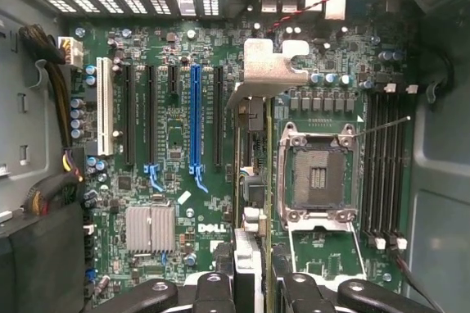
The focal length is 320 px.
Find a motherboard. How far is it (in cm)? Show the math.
Location: (187, 168)
Edge pixels: (87, 157), (410, 144)
Size in pixels = √((410 − 87)² + (157 − 144)²) = 323 px
True size ≈ 30.5 cm
Distance from the camera = focal length × true size / size in pixels = 320 × 30.5 / 323 = 30.2 cm
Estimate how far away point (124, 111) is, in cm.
29.5
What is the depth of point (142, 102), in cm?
29.5
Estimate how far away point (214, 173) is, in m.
0.30
